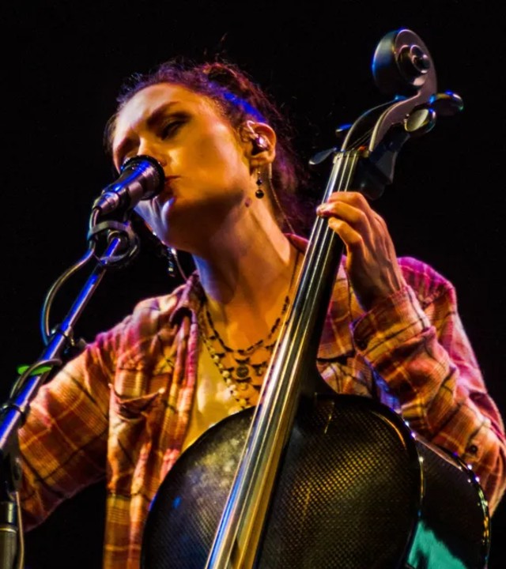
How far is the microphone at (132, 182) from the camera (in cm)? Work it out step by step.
Edges: (152, 157), (104, 216)
Physical size across the line of sight ≈ 8.5 cm
Size in pixels = √((152 − 104)² + (216 − 157)²) = 76 px
Focal length ≈ 3010 px
Distance from the camera = focal length × physical size / size in pixels = 3010 × 8.5 / 76 = 336.6 cm
